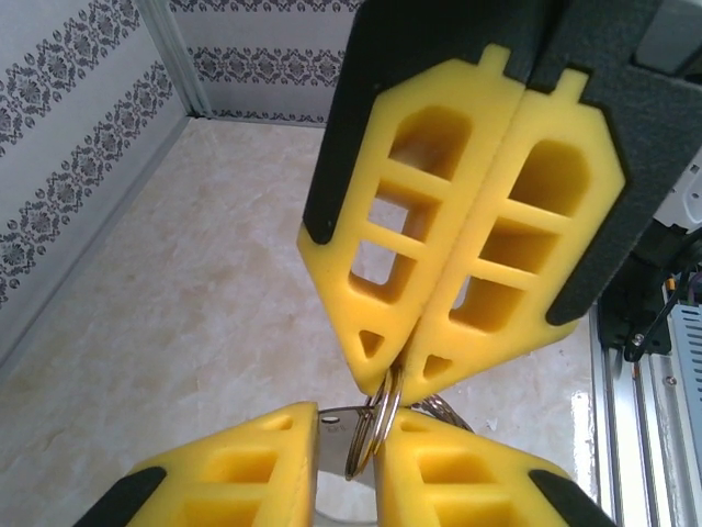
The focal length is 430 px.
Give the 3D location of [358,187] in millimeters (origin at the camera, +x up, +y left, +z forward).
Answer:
(13, -2, 70)

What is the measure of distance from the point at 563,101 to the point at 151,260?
66.7cm

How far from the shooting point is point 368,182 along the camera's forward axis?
0.229 feet

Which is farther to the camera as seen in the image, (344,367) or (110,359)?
(110,359)

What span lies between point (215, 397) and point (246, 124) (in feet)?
1.733

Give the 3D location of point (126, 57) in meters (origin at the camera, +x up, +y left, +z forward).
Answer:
(0.356, 0.370, 0.727)

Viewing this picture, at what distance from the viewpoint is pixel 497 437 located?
450mm

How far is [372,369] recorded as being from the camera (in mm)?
84

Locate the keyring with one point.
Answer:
(373, 430)

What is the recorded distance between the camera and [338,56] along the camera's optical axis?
0.745m

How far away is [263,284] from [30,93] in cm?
41.1

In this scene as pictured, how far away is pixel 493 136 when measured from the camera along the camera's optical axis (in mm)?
64

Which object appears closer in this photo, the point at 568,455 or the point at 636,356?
the point at 568,455

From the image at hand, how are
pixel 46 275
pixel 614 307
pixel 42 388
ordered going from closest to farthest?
pixel 614 307
pixel 42 388
pixel 46 275

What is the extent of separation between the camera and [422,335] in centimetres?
8.0

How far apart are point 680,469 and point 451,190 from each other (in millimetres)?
509

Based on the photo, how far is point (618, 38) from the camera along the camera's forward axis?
5.7cm

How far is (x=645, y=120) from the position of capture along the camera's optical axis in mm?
61
